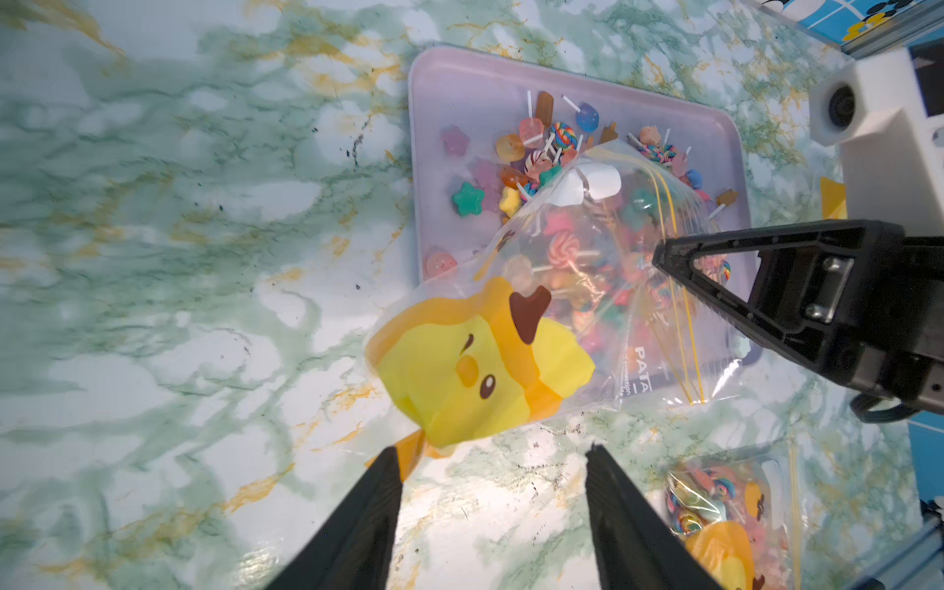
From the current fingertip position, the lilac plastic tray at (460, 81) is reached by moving 0.022 metres left, 0.100 metres up and 0.243 metres forward.
